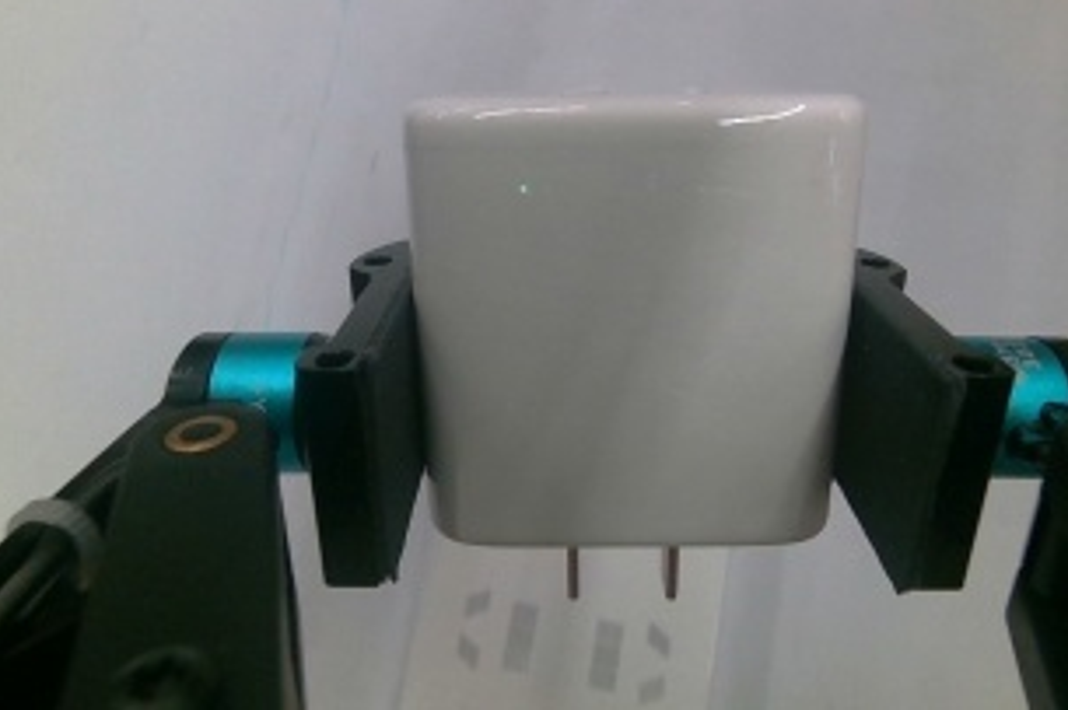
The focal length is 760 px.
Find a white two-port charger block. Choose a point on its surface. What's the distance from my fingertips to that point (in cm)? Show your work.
Where the fingertips would meet: pixel (618, 303), depth ≈ 11.2 cm
White two-port charger block: pixel (635, 222), depth ≈ 8.4 cm
Forward = object depth - fingertip depth = 8.4 - 11.2 = -2.8 cm
Right of the fingertips ≈ -0.1 cm
Down from the fingertips ≈ -0.9 cm
Distance = √(forward² + right² + down²) = √((-2.8)² + (-0.1)² + (-0.9)²) = 2.9 cm
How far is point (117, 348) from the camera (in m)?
0.28
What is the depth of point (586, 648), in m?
0.22
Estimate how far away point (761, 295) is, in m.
0.09
